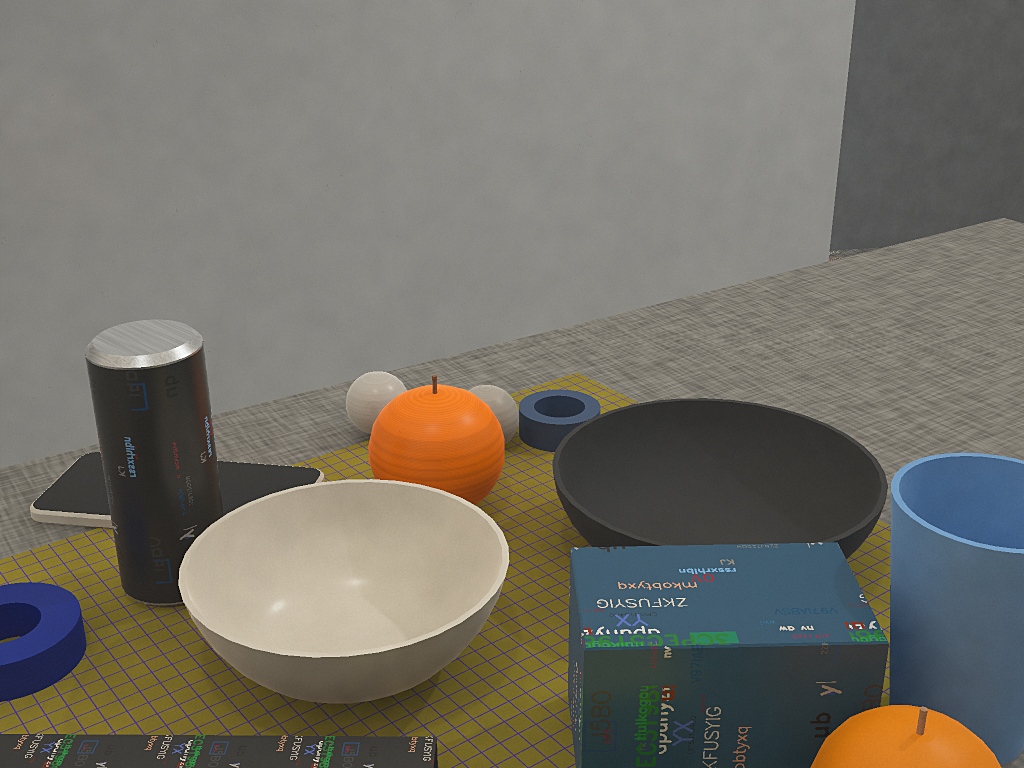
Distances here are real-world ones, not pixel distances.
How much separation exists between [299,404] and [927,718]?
19.44 inches

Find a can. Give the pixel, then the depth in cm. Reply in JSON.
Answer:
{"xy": [154, 449], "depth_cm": 56.8}

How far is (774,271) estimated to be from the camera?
4.543 ft

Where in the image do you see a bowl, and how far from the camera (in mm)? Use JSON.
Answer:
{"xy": [716, 477], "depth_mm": 698}

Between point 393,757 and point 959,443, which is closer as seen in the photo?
point 393,757

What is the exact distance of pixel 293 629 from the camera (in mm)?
583

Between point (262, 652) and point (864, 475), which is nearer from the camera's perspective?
point (262, 652)

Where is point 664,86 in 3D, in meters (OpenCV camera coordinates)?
(0.149, -0.290, 1.209)

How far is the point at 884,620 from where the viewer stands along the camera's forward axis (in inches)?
23.42

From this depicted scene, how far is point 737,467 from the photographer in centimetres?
69.9

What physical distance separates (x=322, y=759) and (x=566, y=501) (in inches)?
7.36

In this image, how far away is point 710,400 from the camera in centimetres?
70.4

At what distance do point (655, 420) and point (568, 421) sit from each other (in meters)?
0.068

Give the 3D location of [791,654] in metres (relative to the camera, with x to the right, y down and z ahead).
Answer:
(0.102, 0.099, 0.453)

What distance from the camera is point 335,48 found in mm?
1009

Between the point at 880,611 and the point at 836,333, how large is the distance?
36.8 centimetres

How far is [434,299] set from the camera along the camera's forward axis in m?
1.147

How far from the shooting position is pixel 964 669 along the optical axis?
478 millimetres

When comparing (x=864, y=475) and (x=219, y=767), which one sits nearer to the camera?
(x=219, y=767)
